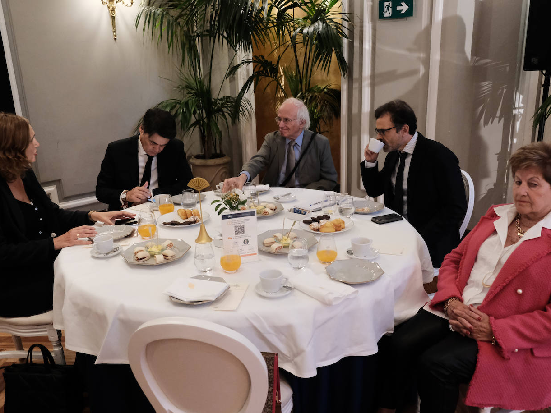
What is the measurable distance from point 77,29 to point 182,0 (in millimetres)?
1051

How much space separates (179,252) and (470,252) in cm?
117

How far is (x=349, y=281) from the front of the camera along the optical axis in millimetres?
1624

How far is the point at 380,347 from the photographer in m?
1.87

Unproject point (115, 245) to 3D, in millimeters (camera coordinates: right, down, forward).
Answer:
(-713, 172, 2061)

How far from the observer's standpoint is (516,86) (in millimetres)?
3810

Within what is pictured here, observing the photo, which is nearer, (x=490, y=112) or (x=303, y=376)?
(x=303, y=376)

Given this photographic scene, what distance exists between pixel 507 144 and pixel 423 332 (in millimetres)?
2821

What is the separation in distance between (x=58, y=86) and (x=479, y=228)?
3608 millimetres

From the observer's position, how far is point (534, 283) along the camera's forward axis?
1.57m

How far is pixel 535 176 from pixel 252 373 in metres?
1.19

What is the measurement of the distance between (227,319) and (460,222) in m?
1.61

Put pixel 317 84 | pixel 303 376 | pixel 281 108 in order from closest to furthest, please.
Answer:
pixel 303 376 → pixel 281 108 → pixel 317 84

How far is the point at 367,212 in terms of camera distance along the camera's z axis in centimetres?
237

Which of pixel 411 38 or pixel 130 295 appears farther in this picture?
pixel 411 38

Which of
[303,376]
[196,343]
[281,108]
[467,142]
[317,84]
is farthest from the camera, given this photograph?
[317,84]

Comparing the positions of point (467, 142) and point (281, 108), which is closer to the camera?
point (281, 108)

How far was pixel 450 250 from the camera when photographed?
247cm

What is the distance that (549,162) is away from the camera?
1583mm

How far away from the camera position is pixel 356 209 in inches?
95.0

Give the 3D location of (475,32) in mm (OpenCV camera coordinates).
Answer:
(1637, -1428, 3762)

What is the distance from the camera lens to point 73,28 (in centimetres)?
401

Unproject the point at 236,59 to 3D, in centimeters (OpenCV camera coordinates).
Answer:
(-41, -155, 487)
